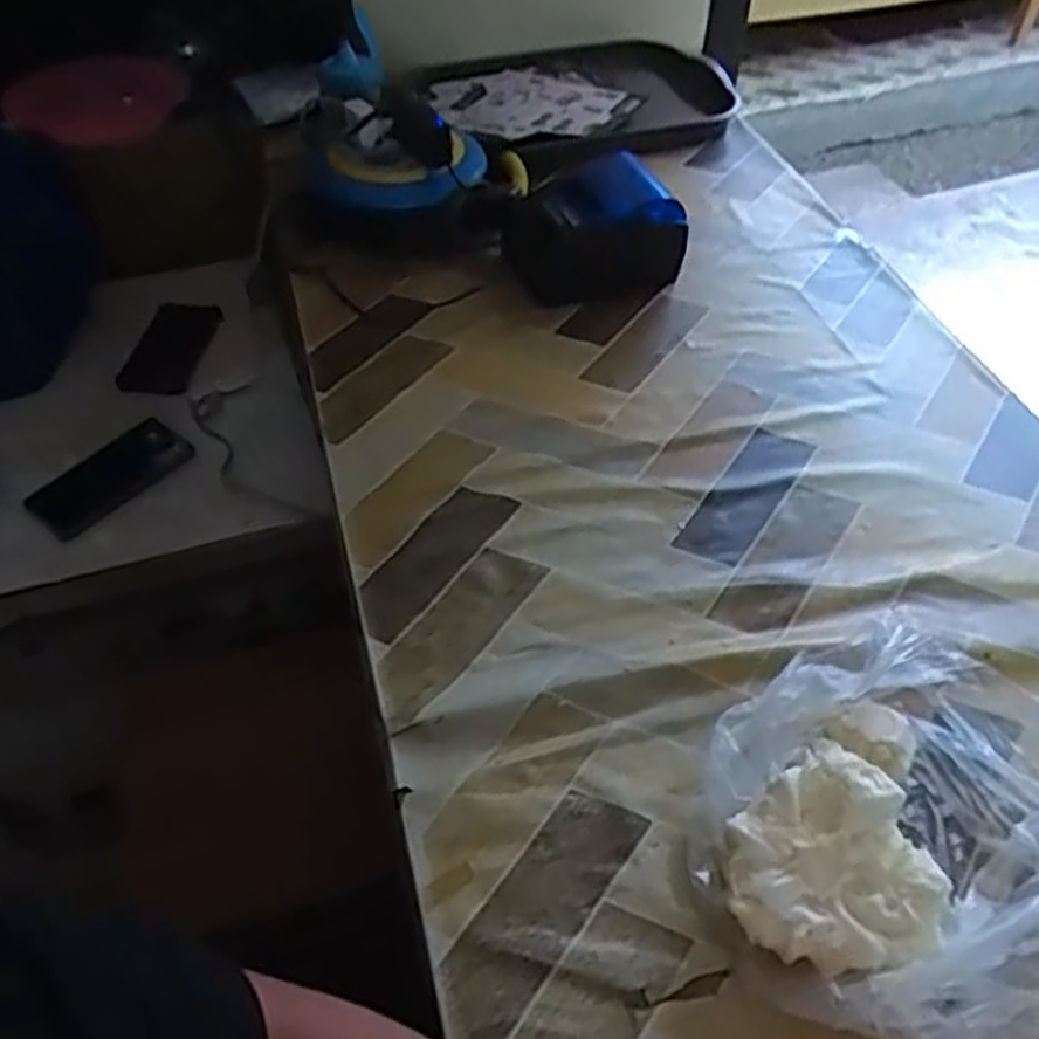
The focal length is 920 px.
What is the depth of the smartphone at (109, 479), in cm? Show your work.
Opposite edges: (42, 523), (176, 433)
True span across the view ≈ 17.0 cm
Span in pixels = sqrt((176 - 42)^2 + (523 - 433)^2) = 161 px
Depth = focal length * true span / span in pixels = 920 * 17.0 / 161 = 97.1 cm
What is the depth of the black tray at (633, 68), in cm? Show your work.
Opposite edges: (416, 74), (738, 104)
True span across the view ≈ 40.0 cm
Span in pixels = sqrt((738 - 416)^2 + (104 - 74)^2) = 323 px
Depth = focal length * true span / span in pixels = 920 * 40.0 / 323 = 113.9 cm
